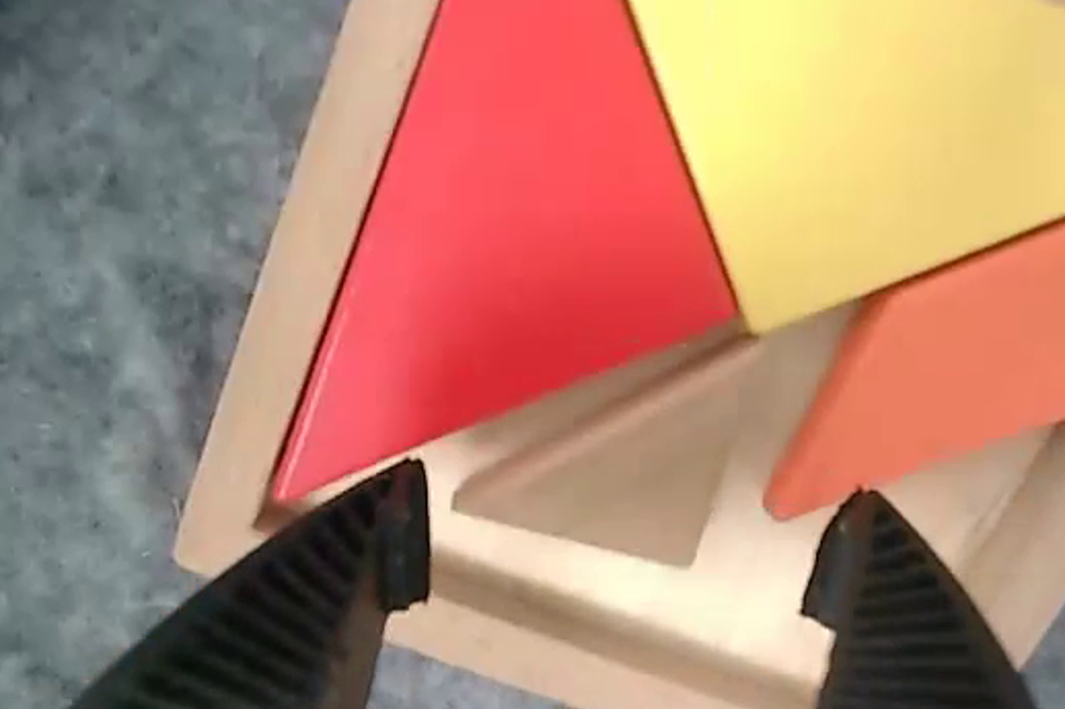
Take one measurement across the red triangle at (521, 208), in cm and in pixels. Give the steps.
Actual size ≈ 4.6 cm
Endpoints: (387, 161), (725, 280)
Size in the image = sqrt((725 - 387)^2 + (280 - 161)^2) = 358 px
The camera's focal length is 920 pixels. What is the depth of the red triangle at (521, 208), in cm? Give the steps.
Distance = focal length * actual size / size in the image = 920 * 4.6 / 358 = 11.8 cm
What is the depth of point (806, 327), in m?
0.126
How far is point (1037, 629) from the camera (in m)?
0.135
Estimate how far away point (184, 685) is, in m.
0.083
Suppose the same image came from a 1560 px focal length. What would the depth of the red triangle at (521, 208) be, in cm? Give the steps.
Distance = focal length * actual size / size in the image = 1560 * 4.6 / 358 = 20.0 cm
